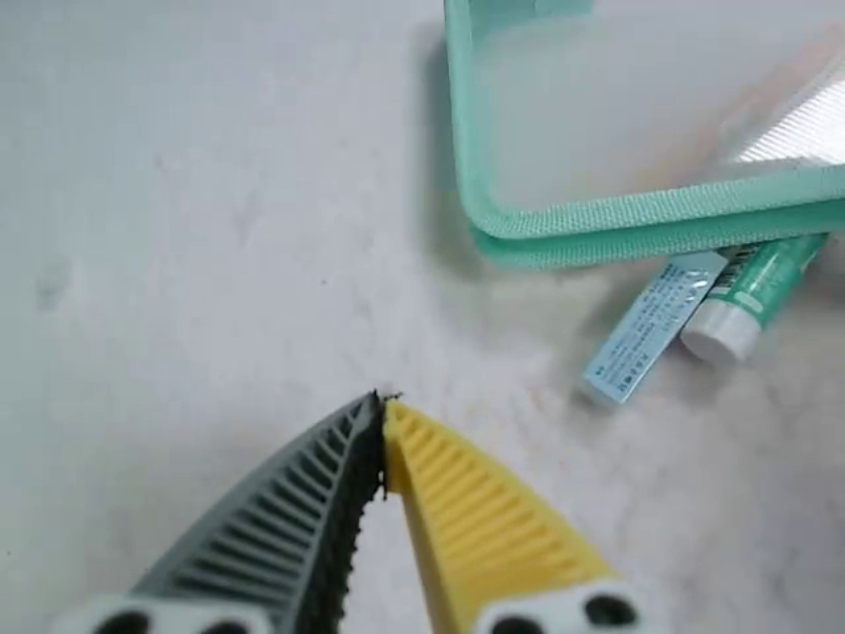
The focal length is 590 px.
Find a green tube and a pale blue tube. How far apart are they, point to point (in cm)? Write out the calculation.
Green tube: at (742, 301), depth ≈ 17.6 cm
Pale blue tube: at (647, 334), depth ≈ 18.0 cm
Difference in the image plane ≈ 2.8 cm
Depth difference = 18.0 − 17.6 = 0.4 cm
Straight-line distance = √(difference in the image plane² + depth difference²) = √(2.8² + 0.4²) = 2.8 cm
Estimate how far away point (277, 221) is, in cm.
23.5
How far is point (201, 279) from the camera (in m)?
0.231
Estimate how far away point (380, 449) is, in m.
0.127
